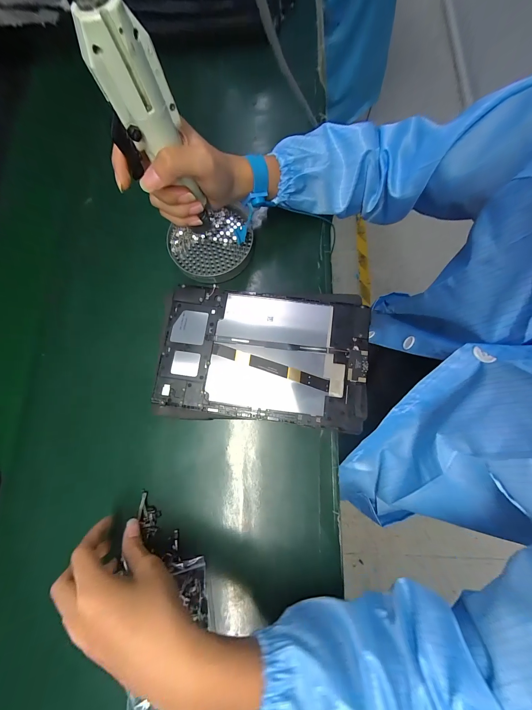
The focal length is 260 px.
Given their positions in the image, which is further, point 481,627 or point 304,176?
point 304,176

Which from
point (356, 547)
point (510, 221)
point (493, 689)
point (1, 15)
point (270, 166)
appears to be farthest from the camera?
point (356, 547)

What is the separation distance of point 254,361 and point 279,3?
2.086 ft

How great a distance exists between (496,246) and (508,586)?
281 millimetres

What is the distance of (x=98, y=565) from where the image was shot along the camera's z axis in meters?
0.226

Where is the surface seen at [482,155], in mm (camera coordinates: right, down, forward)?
(211, -194, 257)

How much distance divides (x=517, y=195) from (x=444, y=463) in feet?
0.840

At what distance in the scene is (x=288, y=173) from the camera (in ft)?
0.984

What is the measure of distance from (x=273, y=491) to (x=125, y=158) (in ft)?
1.149

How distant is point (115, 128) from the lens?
0.647 ft

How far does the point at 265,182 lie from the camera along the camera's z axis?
11.74 inches

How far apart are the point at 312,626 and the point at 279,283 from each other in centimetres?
35.3

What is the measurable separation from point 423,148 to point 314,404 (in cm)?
31.6

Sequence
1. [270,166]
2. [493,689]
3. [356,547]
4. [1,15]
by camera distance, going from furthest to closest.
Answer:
[356,547] → [1,15] → [270,166] → [493,689]

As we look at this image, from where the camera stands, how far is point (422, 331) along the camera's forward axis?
0.353 m

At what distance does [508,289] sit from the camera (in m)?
0.229

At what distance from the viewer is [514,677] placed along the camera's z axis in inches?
6.65

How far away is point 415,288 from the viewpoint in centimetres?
100.1

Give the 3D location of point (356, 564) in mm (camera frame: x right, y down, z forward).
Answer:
(319, 742, 932)

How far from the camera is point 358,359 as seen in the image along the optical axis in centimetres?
30.2

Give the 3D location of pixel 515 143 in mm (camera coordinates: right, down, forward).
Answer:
(221, -187, 234)

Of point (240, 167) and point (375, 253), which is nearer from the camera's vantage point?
point (240, 167)

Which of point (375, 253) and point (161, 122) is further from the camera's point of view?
point (375, 253)
